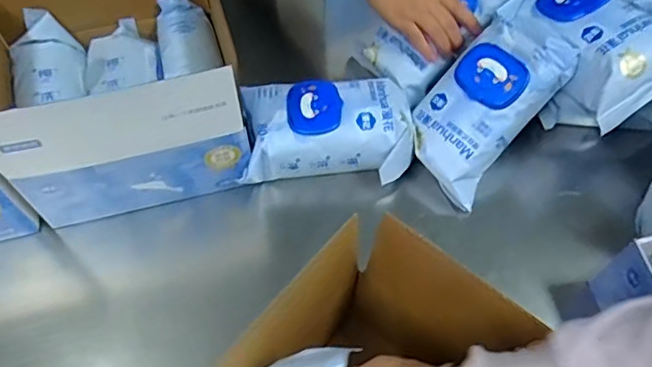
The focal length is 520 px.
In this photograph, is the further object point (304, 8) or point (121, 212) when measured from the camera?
point (304, 8)

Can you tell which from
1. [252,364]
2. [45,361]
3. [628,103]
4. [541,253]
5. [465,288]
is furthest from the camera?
[45,361]

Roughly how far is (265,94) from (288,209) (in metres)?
0.168

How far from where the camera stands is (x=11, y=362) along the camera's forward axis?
32.81 inches

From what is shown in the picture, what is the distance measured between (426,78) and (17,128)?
18.36 inches

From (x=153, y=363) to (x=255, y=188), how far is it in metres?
0.465

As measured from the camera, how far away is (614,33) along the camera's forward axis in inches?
22.94

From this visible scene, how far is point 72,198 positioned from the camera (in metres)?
0.572

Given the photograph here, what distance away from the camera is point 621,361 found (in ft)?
0.813

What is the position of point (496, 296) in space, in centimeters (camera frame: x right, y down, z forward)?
(12.0, 8.0, 36.6)

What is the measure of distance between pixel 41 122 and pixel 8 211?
0.156 metres

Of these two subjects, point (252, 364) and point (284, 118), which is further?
point (284, 118)

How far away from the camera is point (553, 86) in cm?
60.5

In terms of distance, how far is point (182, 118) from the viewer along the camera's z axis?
1.675 feet

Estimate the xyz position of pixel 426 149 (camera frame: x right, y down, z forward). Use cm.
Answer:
(12.0, -4.1, 62.5)

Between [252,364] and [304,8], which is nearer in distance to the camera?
[252,364]

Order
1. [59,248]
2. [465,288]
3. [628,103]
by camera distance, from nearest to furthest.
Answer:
[465,288], [628,103], [59,248]

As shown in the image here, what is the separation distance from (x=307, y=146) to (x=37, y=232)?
337 mm

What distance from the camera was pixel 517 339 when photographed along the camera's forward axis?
14.75 inches

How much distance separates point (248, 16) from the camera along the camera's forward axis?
1071mm

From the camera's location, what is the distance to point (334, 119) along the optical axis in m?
0.604

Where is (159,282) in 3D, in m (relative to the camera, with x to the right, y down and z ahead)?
(-0.256, 0.152, 0.800)

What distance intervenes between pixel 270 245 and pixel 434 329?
37.0 cm
